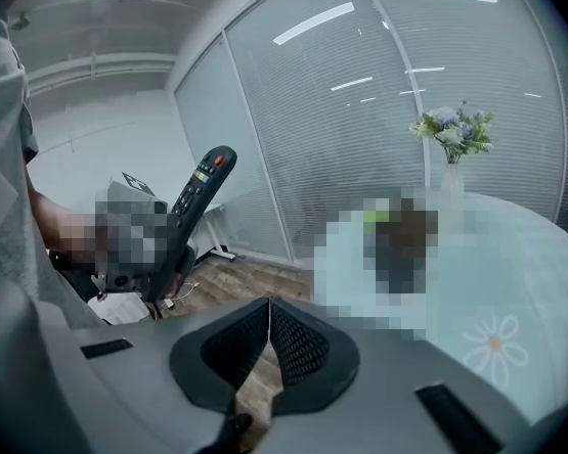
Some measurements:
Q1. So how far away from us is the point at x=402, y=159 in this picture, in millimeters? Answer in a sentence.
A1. Seen from the camera, the point at x=402, y=159 lies at a depth of 724 millimeters.

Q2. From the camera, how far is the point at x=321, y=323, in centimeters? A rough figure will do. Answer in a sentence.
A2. From the lens, the point at x=321, y=323 is about 7 centimeters away.

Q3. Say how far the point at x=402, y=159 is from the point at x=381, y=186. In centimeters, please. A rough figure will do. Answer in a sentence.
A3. A string stretched from the point at x=402, y=159 to the point at x=381, y=186 would measure 21 centimeters.

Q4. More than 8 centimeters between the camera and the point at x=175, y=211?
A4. yes

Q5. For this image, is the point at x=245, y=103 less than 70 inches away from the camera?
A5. yes

